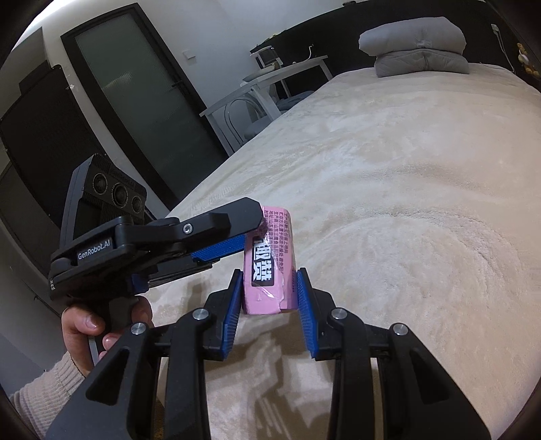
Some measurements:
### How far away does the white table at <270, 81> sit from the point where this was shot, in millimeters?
~909 mm.

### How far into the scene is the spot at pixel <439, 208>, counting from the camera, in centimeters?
~17.9 cm.

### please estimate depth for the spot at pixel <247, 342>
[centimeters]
~18.7 cm.

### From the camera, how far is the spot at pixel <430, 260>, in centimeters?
~15.2 cm.

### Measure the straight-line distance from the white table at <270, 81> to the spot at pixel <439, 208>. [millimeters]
~1056 mm.

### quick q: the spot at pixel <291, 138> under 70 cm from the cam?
Yes.

